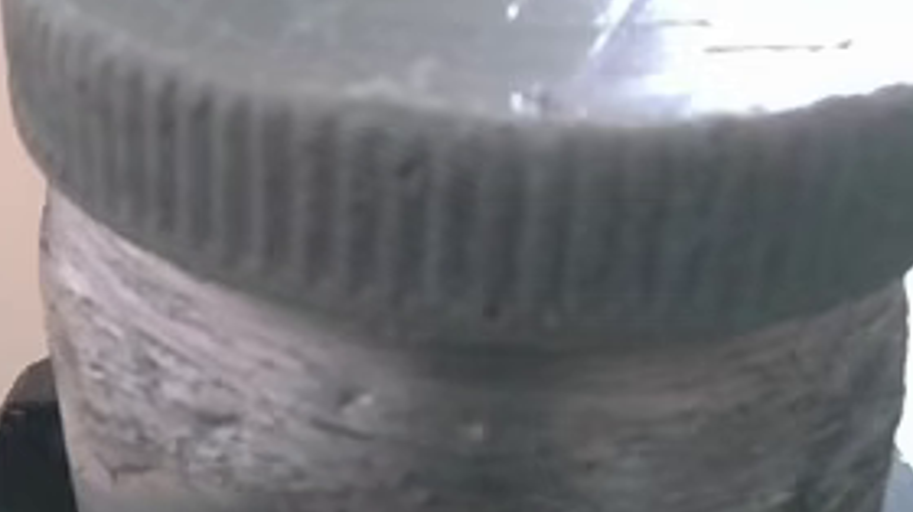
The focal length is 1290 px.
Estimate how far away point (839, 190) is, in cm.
5.4
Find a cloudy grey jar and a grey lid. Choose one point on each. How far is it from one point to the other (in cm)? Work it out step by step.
Cloudy grey jar: at (503, 161), depth ≈ 5.2 cm
Grey lid: at (357, 112), depth ≈ 5.2 cm
Offset in the image plane ≈ 0.6 cm
Depth offset = 5.2 - 5.2 = 0.0 cm
Distance = √(offset in the image plane² + depth offset²) = √(0.6² + 0.0²) = 0.6 cm
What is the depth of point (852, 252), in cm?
5.5
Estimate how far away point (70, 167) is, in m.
0.057
